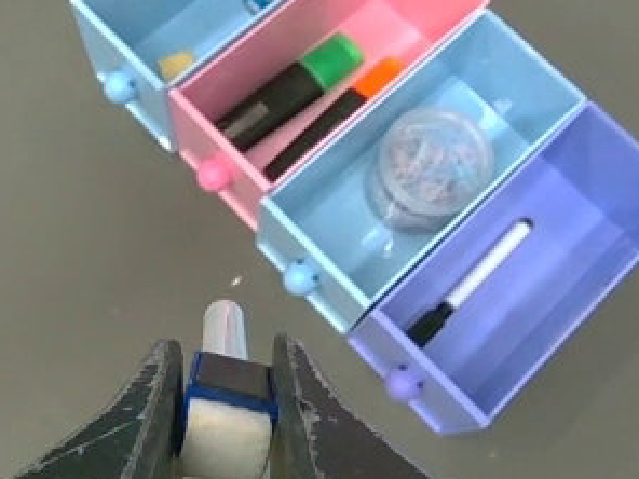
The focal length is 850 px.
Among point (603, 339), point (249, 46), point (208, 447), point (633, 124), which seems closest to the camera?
point (208, 447)

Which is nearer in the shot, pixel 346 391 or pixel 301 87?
pixel 346 391

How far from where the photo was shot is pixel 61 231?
0.475 metres

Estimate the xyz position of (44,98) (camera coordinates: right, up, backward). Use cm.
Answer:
(-16.6, 8.5, -49.8)

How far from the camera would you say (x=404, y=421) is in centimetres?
46.5

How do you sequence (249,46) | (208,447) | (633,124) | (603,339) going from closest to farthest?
(208,447) < (249,46) < (603,339) < (633,124)

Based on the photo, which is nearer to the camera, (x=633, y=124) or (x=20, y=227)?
(x=20, y=227)

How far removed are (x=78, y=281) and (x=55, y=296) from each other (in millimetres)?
16

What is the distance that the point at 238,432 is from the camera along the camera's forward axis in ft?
0.361

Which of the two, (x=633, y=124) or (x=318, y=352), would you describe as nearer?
(x=318, y=352)

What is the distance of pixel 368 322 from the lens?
41.7 centimetres

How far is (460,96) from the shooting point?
52.4 cm

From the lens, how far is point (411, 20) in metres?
0.530

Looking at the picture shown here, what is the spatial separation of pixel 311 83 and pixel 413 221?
104 mm

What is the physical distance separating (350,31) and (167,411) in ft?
1.474

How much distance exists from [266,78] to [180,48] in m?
0.058

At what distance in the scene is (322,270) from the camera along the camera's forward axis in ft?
1.370

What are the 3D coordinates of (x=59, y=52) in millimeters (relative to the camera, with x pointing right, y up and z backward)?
(-160, 115, -509)

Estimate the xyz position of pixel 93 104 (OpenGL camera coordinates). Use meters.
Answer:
(-0.136, 0.081, -0.501)

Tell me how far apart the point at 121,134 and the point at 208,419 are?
16.11 inches

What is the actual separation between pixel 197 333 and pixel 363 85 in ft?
0.574

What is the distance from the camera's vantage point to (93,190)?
48.5 centimetres

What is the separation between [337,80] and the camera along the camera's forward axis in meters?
0.510
